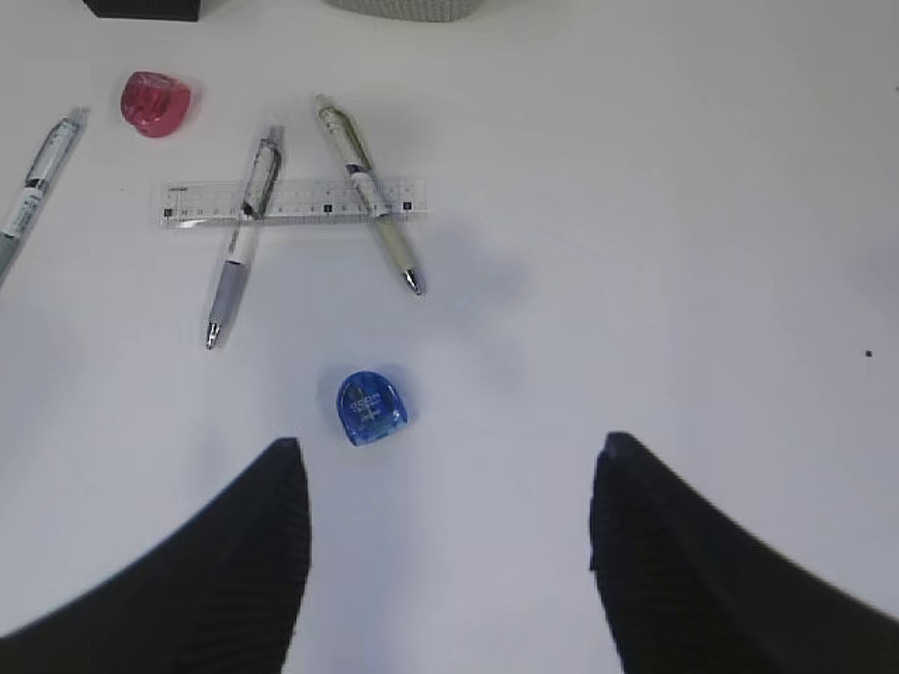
* **the blue pencil sharpener located at [372, 414] width estimate:** 3.5cm
